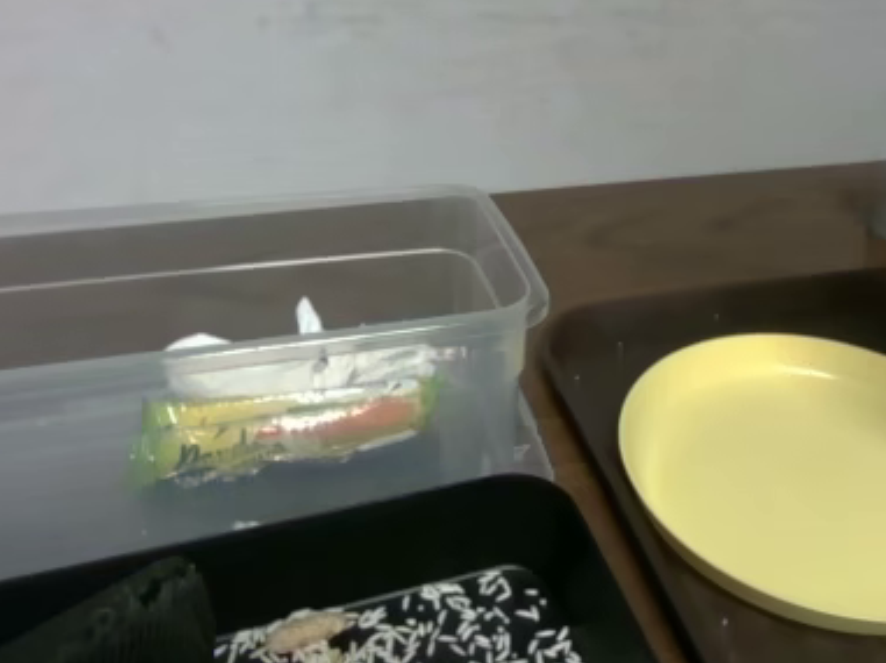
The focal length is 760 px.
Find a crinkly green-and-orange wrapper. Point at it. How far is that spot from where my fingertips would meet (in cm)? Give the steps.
Where the fingertips would meet: at (550, 592), depth ≈ 9.5 cm
Crinkly green-and-orange wrapper: at (212, 438), depth ≈ 25.8 cm
Forward = object depth - fingertip depth = 25.8 - 9.5 = 16.3 cm
Right of the fingertips ≈ -11.7 cm
Down from the fingertips ≈ 0.5 cm
Distance = √(forward² + right² + down²) = √(16.3² + (-11.7)² + 0.5²) = 20.1 cm
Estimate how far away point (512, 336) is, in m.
0.275
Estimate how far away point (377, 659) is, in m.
0.261
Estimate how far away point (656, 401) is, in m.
0.375
